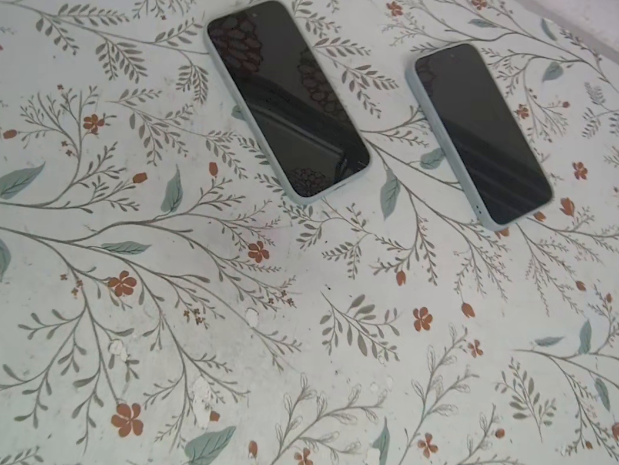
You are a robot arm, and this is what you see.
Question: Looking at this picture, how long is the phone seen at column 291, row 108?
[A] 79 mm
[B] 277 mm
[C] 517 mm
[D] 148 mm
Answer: D

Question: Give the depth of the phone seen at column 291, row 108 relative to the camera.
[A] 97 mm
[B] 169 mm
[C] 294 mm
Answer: C

